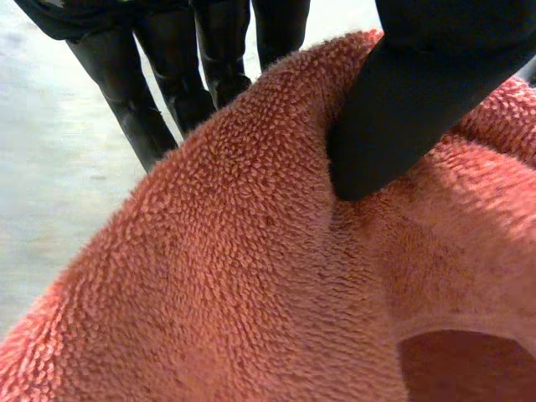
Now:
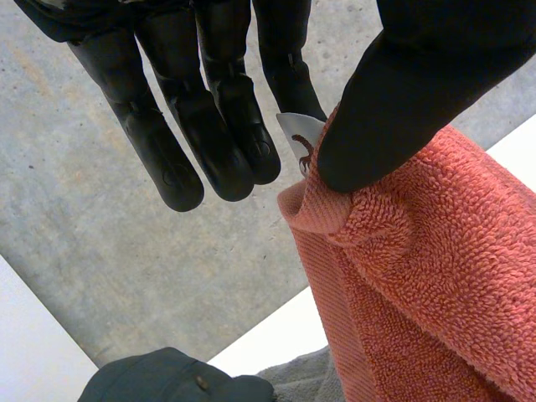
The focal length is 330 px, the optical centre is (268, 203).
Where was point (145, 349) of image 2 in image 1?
out of view
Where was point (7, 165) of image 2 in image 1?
out of view
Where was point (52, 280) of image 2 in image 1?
out of view
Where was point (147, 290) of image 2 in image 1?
out of view
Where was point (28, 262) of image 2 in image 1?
out of view
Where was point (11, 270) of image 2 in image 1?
out of view
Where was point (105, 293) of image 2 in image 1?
out of view
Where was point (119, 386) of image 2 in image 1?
out of view
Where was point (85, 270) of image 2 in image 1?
out of view
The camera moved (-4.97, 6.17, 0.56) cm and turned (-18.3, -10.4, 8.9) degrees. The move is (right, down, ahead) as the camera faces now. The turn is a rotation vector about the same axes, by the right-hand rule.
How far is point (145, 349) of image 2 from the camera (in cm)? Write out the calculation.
In image 1: out of view, so can't triangulate
Depth by eye ≈ 60.8 cm
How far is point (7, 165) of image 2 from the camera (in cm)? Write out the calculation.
In image 1: out of view, so can't triangulate
Depth by eye ≈ 54.5 cm
